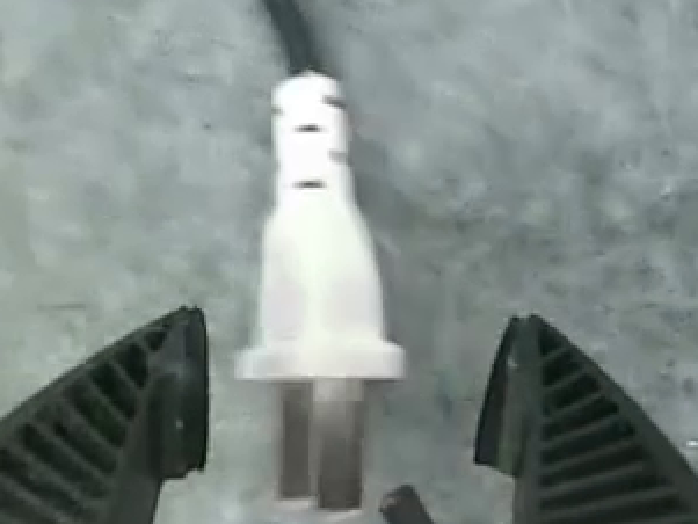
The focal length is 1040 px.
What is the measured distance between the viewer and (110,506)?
0.329 feet

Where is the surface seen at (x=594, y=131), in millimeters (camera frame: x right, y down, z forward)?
(34, -18, 144)

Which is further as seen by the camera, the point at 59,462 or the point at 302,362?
the point at 302,362

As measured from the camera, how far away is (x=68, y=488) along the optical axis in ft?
0.332

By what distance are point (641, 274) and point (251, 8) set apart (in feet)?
0.213

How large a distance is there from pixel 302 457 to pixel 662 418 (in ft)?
0.162

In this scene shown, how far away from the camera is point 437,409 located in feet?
0.480

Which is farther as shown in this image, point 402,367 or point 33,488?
point 402,367

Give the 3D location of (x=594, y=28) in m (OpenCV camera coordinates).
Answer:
(0.034, -0.032, 0.143)

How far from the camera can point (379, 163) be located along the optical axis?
0.144 m

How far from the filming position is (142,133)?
145mm

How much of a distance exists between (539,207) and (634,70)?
0.023 metres

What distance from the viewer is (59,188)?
0.476 ft

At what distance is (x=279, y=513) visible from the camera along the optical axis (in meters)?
0.148

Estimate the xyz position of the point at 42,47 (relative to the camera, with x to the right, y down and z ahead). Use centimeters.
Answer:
(-4.3, -3.0, 14.4)

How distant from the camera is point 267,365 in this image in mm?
131

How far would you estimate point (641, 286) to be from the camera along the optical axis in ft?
0.476

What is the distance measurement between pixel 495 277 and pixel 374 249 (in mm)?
17

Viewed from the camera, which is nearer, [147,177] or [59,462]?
[59,462]

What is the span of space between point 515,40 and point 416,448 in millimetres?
58
